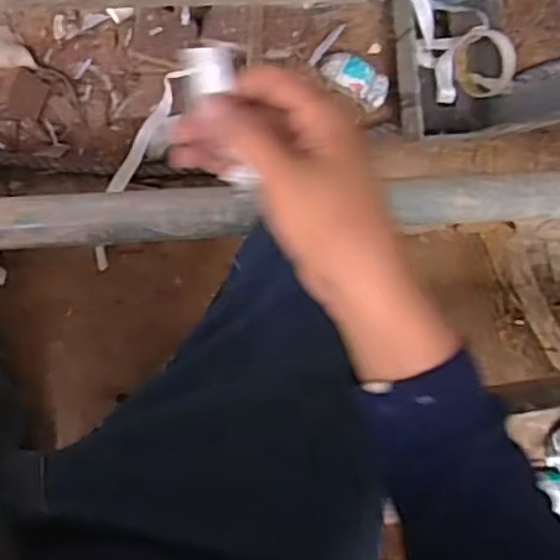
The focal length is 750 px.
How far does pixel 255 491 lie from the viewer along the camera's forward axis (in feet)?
1.62

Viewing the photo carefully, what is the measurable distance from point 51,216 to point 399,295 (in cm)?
39.1

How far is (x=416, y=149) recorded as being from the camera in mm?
1109

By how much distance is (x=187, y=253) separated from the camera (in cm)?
103.3

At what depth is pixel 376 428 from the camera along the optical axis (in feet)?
1.32

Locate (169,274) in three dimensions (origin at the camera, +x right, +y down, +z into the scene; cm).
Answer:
(-15.4, -0.9, 101.9)

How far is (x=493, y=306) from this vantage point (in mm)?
1147

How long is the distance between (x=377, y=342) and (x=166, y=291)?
665mm

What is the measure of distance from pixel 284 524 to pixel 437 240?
70.7 centimetres

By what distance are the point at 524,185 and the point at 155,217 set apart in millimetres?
357

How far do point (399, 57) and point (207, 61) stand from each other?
69.0cm

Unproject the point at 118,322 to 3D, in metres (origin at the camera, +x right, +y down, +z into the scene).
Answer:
(-0.220, 0.057, 0.999)

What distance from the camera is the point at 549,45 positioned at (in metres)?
1.13

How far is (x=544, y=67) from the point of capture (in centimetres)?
115.5

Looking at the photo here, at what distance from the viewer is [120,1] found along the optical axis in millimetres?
865

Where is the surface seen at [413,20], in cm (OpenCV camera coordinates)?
(16.9, -33.5, 96.7)

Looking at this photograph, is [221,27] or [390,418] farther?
[221,27]

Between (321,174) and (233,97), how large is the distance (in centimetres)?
6.3

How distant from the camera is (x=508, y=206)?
2.476 feet
